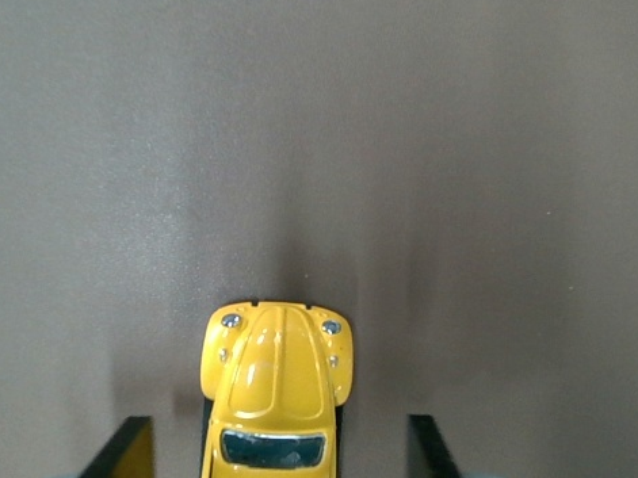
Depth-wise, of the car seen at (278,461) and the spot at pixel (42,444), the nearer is the car seen at (278,461).
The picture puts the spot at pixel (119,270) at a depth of 17 centimetres.
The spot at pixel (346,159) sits 18 centimetres from the camera.
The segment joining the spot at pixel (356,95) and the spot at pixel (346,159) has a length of 2 centimetres.
